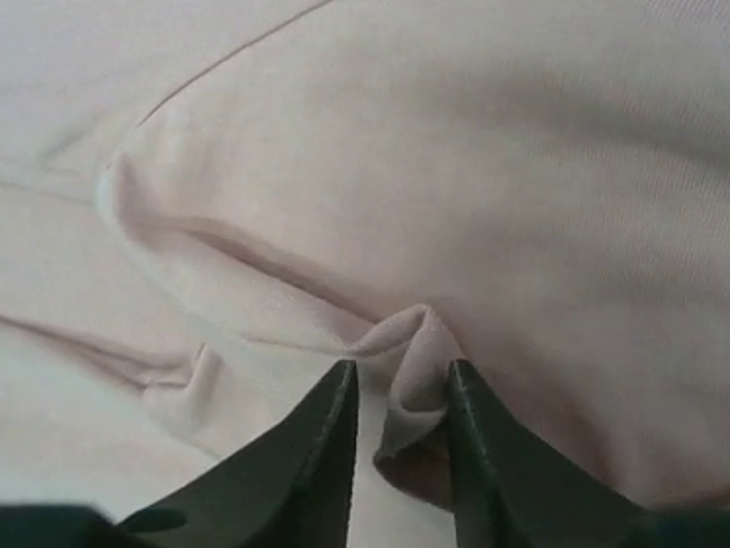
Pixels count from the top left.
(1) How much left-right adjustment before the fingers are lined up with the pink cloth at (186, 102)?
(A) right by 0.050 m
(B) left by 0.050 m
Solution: B
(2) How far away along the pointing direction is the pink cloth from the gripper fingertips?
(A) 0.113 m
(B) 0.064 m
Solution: B
